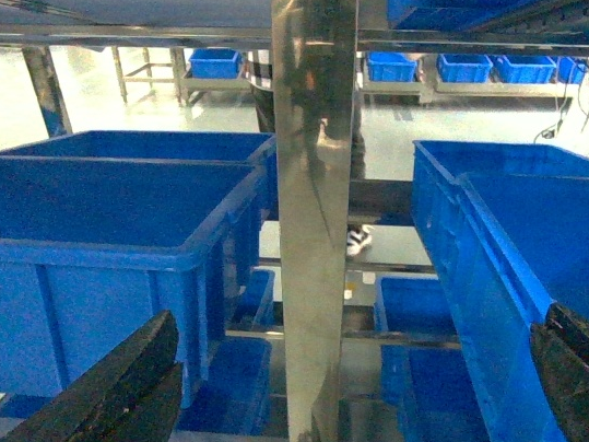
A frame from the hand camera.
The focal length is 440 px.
**Question:** For this photo, is the shelf post seen at (313, 217) or the surface at (209, 298) closer to the camera?
A) the shelf post seen at (313, 217)
B) the surface at (209, 298)
**Answer:** A

**Question:** From this vantage point, how far off is the surface at (75, 289)?
A) 63 centimetres
B) 39 centimetres
C) 100 centimetres
**Answer:** B

**Question:** Could you figure out which of the surface at (585, 409) and the surface at (94, 265) is farther away?
A) the surface at (585, 409)
B) the surface at (94, 265)
**Answer:** B

**Question:** What's the camera depth reading for the surface at (563, 398)?
A) 4 centimetres
B) 9 centimetres
**Answer:** B

**Question:** distance the surface at (564, 153) and the shelf post seen at (313, 217)
A) 86 centimetres
B) 58 centimetres
C) 127 centimetres
**Answer:** A

**Question:** Between the surface at (585, 409) and the surface at (75, 289), what's the distance?
A) 27 centimetres
B) 84 centimetres
C) 39 centimetres
D) 58 centimetres
**Answer:** C

**Question:** Measure the straight-line distance from the surface at (94, 265) to the surface at (563, 398).
A) 75 centimetres
B) 36 centimetres
**Answer:** B

**Question:** How far from the surface at (209, 298) is the surface at (436, 228)?
A) 41 centimetres
B) 66 centimetres
C) 167 centimetres
D) 105 centimetres
**Answer:** A

